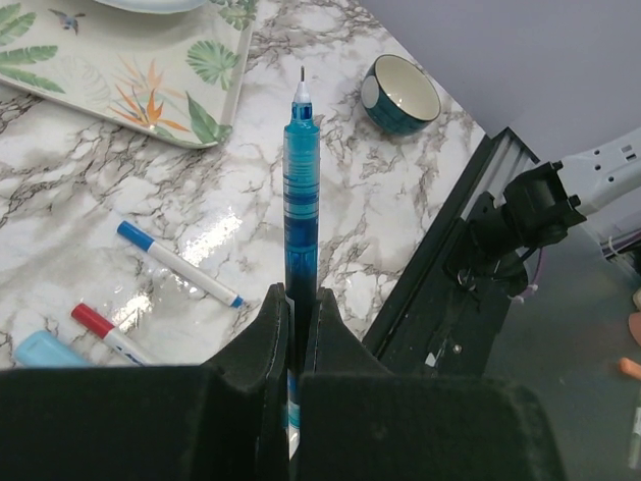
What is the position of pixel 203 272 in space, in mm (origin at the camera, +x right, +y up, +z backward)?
(-106, -29, -362)

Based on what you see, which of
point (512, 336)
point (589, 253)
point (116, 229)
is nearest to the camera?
point (116, 229)

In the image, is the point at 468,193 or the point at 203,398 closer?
the point at 203,398

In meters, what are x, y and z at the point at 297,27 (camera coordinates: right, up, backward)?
(-0.034, 0.314, -0.588)

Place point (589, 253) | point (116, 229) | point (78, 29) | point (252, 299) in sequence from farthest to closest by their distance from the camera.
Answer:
1. point (589, 253)
2. point (78, 29)
3. point (252, 299)
4. point (116, 229)

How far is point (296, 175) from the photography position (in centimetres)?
10.4

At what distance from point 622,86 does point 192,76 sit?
0.66m

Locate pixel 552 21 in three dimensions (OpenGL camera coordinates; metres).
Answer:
(0.367, 0.345, -0.626)

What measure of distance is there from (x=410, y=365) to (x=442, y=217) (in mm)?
228

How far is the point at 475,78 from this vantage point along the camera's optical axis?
73.4 centimetres

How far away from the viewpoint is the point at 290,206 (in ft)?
0.36

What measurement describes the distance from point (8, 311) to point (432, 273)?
1.407 feet

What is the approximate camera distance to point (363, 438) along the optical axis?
0.099ft

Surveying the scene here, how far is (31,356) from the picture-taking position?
0.26 metres

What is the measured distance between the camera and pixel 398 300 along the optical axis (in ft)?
1.52

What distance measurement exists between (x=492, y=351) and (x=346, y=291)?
0.22m

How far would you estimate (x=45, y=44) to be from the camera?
375 millimetres

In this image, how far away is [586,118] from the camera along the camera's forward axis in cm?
68.4

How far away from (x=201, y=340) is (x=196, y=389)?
1.053 ft

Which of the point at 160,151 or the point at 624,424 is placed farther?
the point at 624,424

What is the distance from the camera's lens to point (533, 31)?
0.65m

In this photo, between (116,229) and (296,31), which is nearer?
(116,229)

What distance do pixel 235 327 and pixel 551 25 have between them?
668 millimetres
